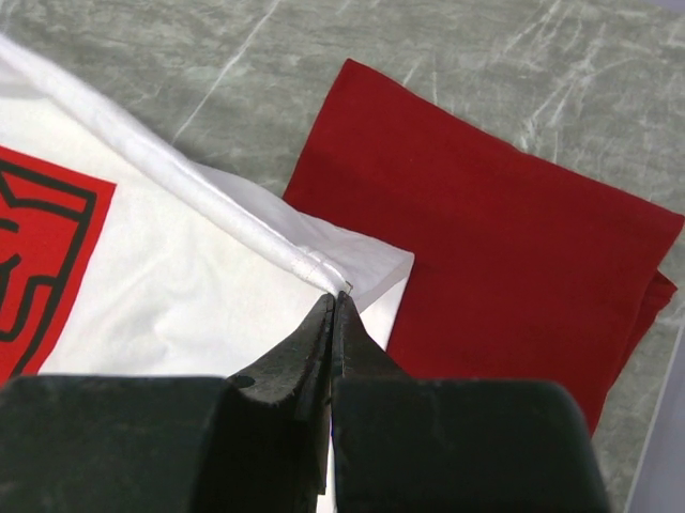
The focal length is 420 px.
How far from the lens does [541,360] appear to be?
0.259 m

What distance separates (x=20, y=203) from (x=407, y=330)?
0.282 m

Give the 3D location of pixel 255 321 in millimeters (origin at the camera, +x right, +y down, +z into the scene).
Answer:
(-60, 42, 263)

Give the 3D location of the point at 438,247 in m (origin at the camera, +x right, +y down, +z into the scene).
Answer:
(0.055, -0.004, 0.266)

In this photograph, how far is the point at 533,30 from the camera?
306mm

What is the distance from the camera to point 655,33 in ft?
1.007

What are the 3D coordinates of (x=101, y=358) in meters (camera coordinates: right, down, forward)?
(-0.171, 0.072, 0.286)

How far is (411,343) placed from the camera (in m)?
0.259

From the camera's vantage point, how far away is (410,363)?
25.7cm

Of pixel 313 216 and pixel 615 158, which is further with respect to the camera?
pixel 615 158

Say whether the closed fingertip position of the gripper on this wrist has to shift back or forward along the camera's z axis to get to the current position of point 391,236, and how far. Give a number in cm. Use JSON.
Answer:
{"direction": "forward", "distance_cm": 11.7}

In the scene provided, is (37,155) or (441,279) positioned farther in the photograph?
(37,155)

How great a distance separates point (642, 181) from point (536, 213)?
0.102 metres

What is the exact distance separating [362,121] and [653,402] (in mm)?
281

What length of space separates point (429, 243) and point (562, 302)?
9.2 centimetres

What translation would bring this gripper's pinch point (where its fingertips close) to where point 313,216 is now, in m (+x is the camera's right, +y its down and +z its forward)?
(-0.019, -0.043, 0.122)

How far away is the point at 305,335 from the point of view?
10.4cm

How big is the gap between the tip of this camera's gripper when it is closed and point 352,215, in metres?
0.127

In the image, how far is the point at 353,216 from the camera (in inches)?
10.55

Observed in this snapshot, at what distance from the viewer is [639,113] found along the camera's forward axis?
30.4 centimetres

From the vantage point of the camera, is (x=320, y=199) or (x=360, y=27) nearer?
(x=320, y=199)

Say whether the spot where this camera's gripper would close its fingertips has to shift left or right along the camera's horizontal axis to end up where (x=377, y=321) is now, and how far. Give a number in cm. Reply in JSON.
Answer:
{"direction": "right", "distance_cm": 2.1}

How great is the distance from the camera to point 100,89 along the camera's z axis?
0.301 m

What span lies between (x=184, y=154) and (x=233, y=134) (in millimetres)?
38

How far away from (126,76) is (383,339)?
261 millimetres
